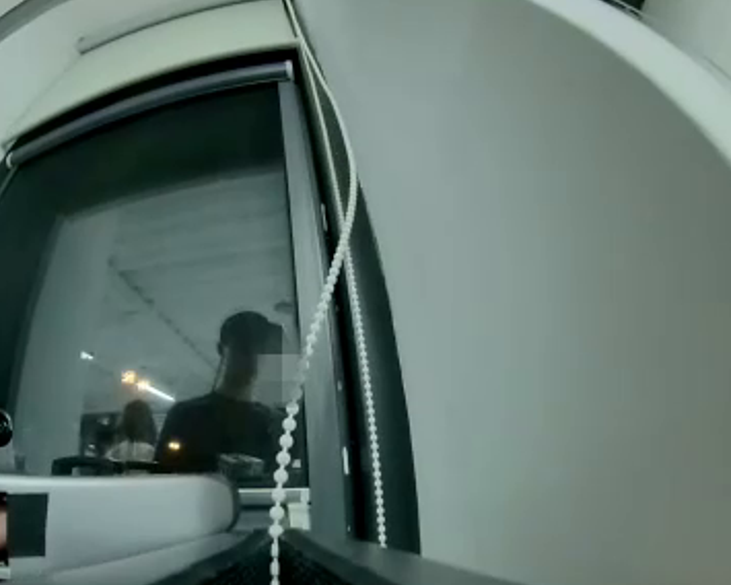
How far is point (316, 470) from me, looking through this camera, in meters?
0.231 meters
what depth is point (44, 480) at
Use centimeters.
4.3 centimeters
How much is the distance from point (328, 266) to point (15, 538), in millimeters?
333 millimeters
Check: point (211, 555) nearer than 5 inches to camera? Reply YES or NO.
YES
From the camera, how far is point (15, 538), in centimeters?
2.9 centimeters
